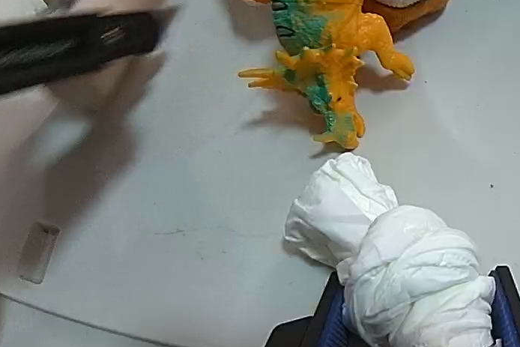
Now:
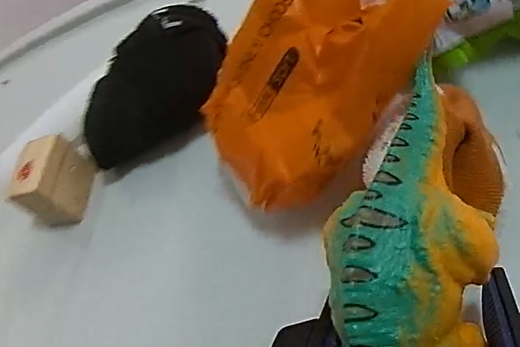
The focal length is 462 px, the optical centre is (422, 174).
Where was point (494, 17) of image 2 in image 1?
out of view
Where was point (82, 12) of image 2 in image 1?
out of view
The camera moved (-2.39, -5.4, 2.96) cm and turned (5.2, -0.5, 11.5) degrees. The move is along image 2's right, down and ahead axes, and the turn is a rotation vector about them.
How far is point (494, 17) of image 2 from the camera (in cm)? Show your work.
Match in image 1: out of view, so can't triangulate
Depth by eye: about 15.9 cm
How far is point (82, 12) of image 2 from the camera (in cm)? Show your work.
Match in image 1: out of view, so can't triangulate
Depth by eye: about 30.2 cm
